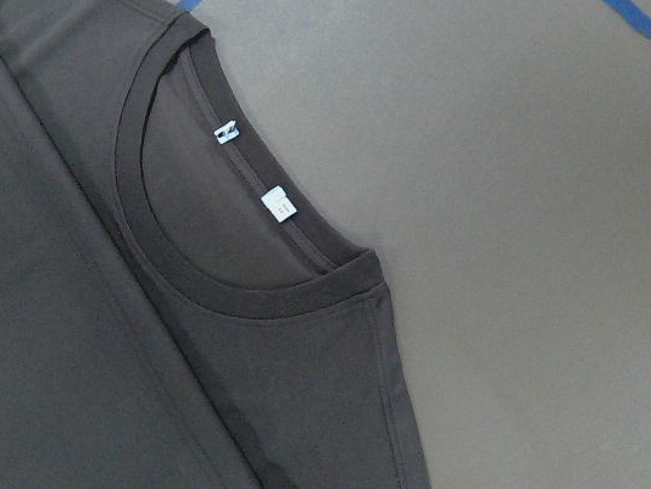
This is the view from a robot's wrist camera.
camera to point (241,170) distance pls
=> 32.7 centimetres
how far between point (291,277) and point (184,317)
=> 6.8 centimetres
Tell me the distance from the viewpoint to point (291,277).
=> 31.8 centimetres
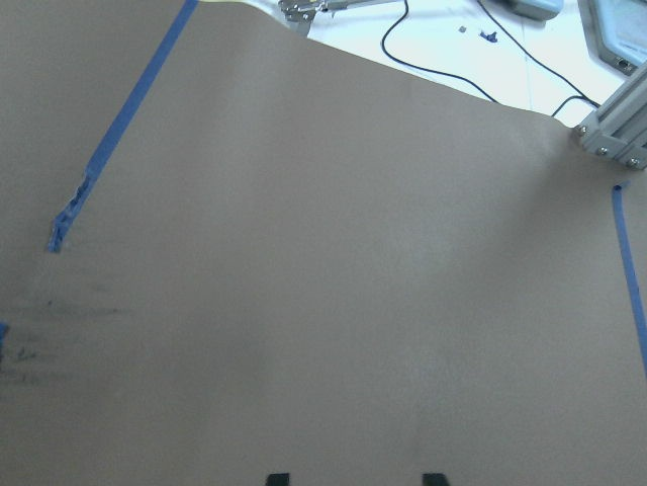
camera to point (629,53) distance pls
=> 73.2 centimetres
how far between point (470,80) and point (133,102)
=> 46.1 centimetres
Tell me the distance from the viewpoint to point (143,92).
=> 33.8 centimetres
